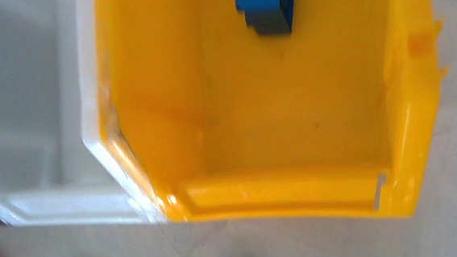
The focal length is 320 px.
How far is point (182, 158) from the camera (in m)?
0.168
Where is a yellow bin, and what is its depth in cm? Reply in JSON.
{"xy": [228, 122], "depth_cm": 19.1}
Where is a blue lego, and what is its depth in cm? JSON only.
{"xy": [266, 2], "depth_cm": 15.2}
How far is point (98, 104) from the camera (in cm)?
12.6
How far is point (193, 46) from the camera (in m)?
0.185
